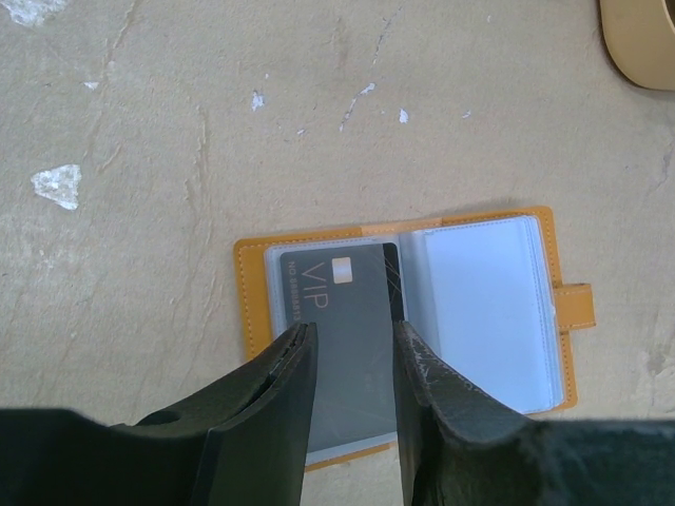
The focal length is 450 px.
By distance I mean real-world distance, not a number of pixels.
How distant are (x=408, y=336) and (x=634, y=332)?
0.211m

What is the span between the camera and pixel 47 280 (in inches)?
7.03

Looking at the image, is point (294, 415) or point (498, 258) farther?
point (498, 258)

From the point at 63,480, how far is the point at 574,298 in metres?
0.226

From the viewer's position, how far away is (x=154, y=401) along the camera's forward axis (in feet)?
0.609

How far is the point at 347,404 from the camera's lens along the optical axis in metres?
0.196

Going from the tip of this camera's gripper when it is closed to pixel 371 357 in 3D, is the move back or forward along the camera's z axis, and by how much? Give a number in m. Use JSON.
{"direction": "forward", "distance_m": 0.051}

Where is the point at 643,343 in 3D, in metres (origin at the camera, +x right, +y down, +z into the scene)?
(0.188, 0.055, 0.260)

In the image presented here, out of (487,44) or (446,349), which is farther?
(487,44)

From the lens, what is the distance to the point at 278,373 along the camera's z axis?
0.320 feet

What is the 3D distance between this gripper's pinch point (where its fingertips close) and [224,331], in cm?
7.0

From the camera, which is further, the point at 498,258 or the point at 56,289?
the point at 498,258

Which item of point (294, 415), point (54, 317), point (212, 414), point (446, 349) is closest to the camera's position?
point (212, 414)

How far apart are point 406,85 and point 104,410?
0.196m

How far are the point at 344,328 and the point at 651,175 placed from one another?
224 millimetres

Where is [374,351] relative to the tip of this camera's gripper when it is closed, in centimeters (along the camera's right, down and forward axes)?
(1.2, 1.7, 5.2)

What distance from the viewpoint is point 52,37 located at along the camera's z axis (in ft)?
0.606

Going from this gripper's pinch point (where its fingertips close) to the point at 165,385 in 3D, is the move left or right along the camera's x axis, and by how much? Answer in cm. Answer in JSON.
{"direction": "left", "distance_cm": 7.4}

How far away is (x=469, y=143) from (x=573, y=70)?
90mm

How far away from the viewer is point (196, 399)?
0.281 ft

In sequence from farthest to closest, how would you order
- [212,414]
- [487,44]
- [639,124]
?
[639,124] → [487,44] → [212,414]

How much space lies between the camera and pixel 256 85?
0.205 metres

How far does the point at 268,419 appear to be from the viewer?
81 mm

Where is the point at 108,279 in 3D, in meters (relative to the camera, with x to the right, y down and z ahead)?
(-0.089, 0.011, 0.184)

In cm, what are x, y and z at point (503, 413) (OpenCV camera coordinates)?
(2.8, 2.7, 7.4)

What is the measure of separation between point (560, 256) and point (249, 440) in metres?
0.226

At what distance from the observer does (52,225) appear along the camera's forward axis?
18.0cm
